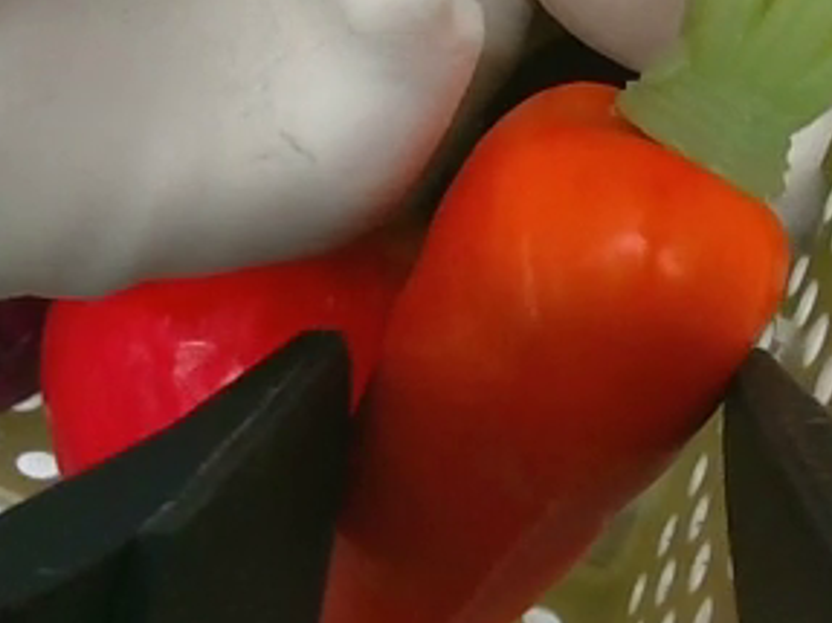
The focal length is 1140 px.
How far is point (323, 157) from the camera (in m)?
0.123
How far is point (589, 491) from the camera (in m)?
0.129
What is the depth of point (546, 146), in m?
0.123
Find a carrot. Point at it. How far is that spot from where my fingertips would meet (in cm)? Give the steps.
Where the fingertips would meet: pixel (527, 377), depth ≈ 14.9 cm
Carrot: pixel (598, 279), depth ≈ 11.8 cm
Forward = object depth - fingertip depth = 11.8 - 14.9 = -3.1 cm
Right of the fingertips ≈ 0.9 cm
Down from the fingertips ≈ -1.4 cm
Distance = √(forward² + right² + down²) = √((-3.1)² + 0.9² + (-1.4)²) = 3.5 cm
